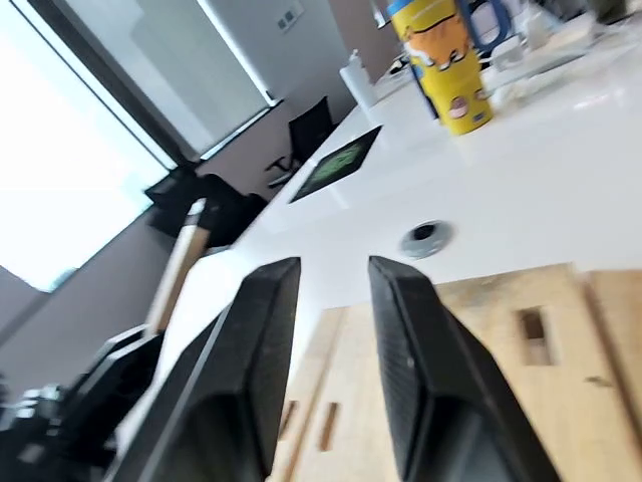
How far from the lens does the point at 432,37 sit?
0.397 metres

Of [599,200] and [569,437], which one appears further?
[599,200]

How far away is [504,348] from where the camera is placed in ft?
0.537

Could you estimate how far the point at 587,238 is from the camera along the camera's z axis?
211 mm

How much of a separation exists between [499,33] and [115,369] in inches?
22.22

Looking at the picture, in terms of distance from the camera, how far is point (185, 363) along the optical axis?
6.1 cm

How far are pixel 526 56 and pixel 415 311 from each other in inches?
23.19

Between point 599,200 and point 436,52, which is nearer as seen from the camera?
point 599,200

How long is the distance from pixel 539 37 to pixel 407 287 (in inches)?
24.16

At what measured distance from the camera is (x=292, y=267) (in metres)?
0.089

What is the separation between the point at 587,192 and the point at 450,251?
11.1cm

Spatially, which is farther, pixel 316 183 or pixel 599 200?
pixel 316 183

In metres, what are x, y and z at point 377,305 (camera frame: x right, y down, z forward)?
(0.015, 0.015, 0.088)

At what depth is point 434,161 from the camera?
454 mm

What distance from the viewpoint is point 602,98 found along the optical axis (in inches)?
12.69

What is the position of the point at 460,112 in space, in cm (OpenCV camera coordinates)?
(19.8, -20.9, 44.7)

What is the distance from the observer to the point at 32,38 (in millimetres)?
1443

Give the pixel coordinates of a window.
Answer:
(70, 130)
